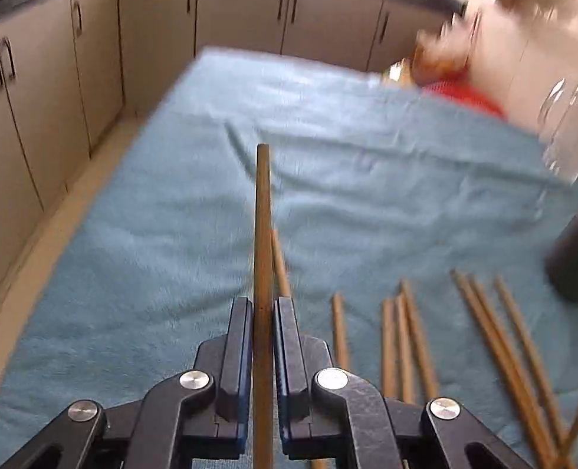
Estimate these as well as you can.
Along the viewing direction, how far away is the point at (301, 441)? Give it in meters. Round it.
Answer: 0.07
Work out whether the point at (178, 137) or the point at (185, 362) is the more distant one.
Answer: point at (178, 137)
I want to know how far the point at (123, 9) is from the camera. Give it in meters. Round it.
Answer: 1.19
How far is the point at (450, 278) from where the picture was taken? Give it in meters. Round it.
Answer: 0.28
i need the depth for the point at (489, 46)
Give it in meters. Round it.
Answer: 0.98
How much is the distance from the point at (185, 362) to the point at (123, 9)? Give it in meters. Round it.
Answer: 1.56
